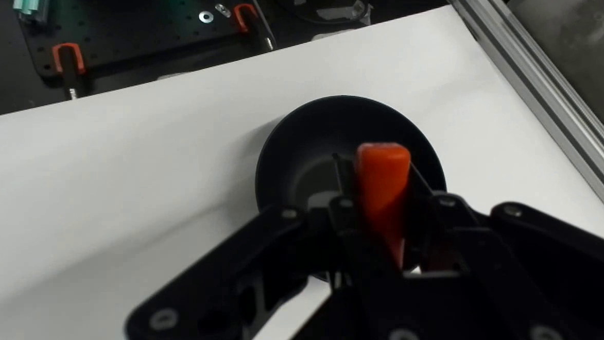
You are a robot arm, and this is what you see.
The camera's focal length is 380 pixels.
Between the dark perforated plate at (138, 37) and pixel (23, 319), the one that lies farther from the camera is the dark perforated plate at (138, 37).
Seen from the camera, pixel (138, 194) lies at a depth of 372 mm.
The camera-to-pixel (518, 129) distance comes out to 483 mm.
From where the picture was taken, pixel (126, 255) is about 348 mm away.
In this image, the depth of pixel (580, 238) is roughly 106 mm.
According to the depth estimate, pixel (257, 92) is 441 mm from the camera.
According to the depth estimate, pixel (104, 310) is 325 mm from the camera.
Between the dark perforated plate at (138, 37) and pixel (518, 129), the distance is 546 mm.
